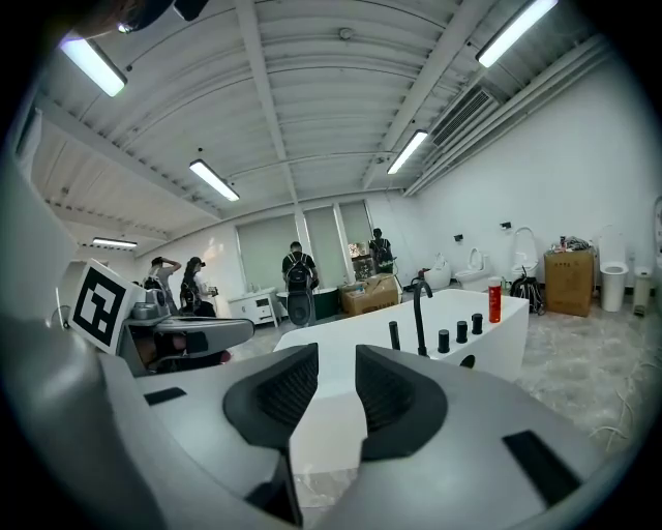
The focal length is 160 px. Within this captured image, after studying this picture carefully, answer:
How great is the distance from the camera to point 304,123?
78.40 inches

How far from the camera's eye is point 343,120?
2.07m

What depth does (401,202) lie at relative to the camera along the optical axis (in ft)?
15.69

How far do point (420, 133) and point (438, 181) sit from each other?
225.2cm

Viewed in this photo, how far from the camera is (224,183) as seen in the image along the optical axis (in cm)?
224.4

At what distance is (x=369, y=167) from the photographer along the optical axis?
3.56 metres

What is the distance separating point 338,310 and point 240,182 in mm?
3829

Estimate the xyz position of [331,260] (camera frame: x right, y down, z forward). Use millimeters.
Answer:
(-7, -79, 4562)

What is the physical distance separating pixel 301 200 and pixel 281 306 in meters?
3.03

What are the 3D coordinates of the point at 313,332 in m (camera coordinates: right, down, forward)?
(-0.154, 0.605, 1.292)

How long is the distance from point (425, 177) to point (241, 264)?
5.63 meters

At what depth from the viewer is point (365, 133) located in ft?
7.92

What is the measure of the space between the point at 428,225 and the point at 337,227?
294.9cm

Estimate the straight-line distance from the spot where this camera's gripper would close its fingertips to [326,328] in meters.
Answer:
1.31

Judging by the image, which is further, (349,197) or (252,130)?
(349,197)

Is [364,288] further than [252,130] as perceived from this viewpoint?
Yes

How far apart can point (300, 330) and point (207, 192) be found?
368.7 centimetres

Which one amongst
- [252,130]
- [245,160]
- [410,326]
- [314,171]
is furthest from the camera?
[314,171]

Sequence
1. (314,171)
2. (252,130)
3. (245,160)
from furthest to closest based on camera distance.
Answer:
(314,171) > (245,160) > (252,130)

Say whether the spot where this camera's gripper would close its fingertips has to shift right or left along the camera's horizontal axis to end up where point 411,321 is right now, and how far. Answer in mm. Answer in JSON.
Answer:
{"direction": "right", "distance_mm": 715}

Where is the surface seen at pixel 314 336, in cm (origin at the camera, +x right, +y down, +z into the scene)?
(-14.3, 63.2, 126.6)

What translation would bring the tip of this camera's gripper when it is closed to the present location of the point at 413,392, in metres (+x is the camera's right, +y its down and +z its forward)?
(0.053, 0.020, -0.039)

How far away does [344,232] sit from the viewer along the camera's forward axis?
4589 mm

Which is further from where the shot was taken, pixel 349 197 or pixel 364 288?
pixel 349 197

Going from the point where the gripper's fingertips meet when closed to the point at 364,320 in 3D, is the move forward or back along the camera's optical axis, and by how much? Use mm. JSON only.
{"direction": "forward", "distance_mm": 1198}

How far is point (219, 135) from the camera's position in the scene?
1676mm

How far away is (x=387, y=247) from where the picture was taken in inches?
146.45
